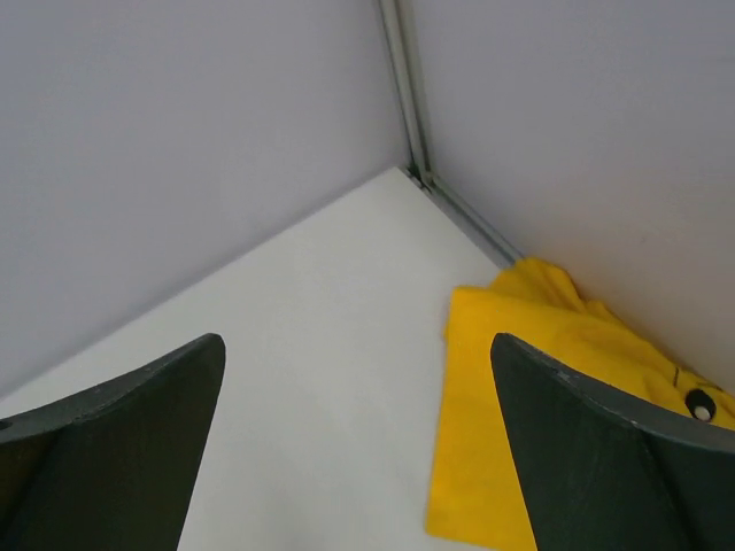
Q: Is the crumpled yellow cloth at (476, 402) nearer than 90 cm to the camera or not? Write 1 for yes and 0 for no.
A: 1
Q: Is the surface at (434, 333) nearer than 26 cm to the camera or not? Write 1 for yes and 0 for no.
A: 0
Q: Is the surface at (520, 187) nearer than 70 cm to the camera or not? Write 1 for yes and 0 for no.
A: 1
Q: Is the surface at (55, 517) nearer than 4 cm to the camera or not? Write 1 for yes and 0 for no.
A: 0
